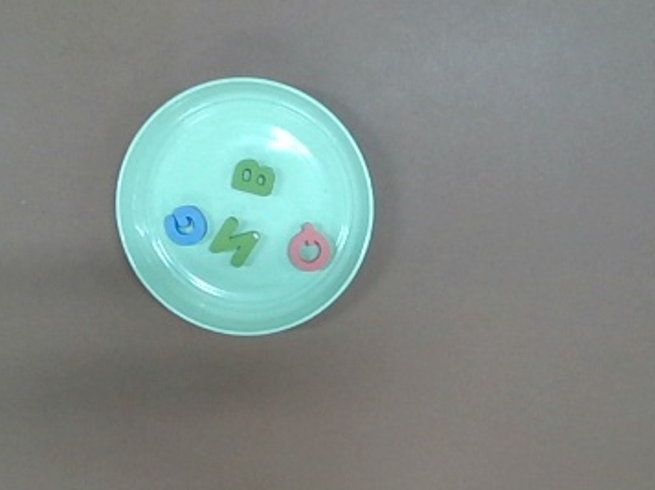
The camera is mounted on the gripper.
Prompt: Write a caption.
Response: Four colourful letter pieces rest on a mint-green plate.

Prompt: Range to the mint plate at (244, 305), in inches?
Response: Depth: 22.5 inches.

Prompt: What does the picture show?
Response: A round mint-green plate holding four colourful letter shapes sits on a plain greyish-brown surface.

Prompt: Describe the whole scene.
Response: A round, pale mint-green plate lies on a plain greyish-brown surface, seen from above. On it are four letter-shaped pieces: two green ones resembling a B and an N, a blue one resembling a G, and a pink one resembling a Q. The rest of the surface is empty.

